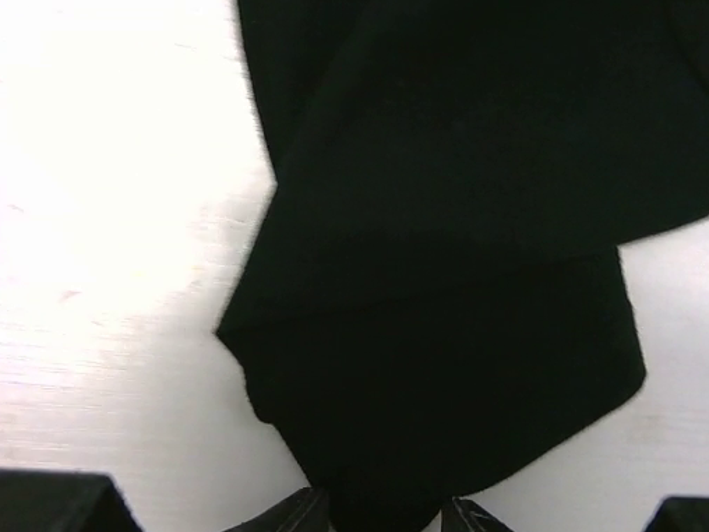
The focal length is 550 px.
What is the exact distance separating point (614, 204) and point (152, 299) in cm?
11.5

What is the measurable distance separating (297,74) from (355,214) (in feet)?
0.11

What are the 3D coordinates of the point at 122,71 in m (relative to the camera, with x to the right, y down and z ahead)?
(-0.052, -0.044, 0.124)

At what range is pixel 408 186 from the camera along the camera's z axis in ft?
0.42

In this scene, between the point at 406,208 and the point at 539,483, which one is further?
the point at 539,483

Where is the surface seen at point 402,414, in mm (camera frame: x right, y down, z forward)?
(12, 36, 137)

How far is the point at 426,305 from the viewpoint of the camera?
13.4cm

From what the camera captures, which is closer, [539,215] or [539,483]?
[539,215]

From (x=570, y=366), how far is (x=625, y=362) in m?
0.02

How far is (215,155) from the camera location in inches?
5.10

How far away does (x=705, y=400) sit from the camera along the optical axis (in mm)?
160

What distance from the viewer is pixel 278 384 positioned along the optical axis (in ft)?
0.45

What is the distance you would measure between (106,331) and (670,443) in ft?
0.53

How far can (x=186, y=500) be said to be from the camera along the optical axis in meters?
0.15

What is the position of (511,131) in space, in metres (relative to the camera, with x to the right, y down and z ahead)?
(0.037, -0.032, 0.127)

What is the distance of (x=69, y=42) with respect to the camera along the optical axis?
12.1 centimetres

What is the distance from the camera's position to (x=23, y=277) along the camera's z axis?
13.0 centimetres

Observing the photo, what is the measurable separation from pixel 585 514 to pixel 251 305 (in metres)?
0.12

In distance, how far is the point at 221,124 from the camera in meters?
0.13

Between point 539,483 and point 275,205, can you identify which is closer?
point 275,205

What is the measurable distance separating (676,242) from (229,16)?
131 millimetres
